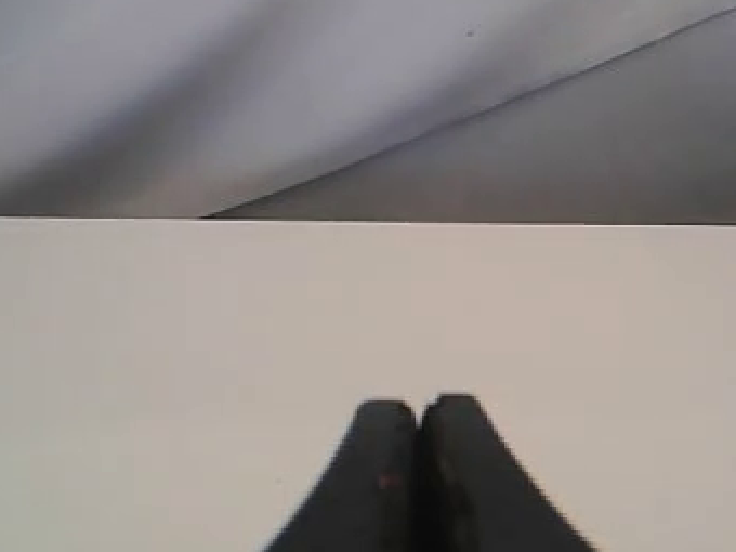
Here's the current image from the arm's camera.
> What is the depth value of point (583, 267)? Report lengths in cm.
66 cm
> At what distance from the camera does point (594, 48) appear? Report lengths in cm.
94 cm
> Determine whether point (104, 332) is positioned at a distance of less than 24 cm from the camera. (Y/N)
N
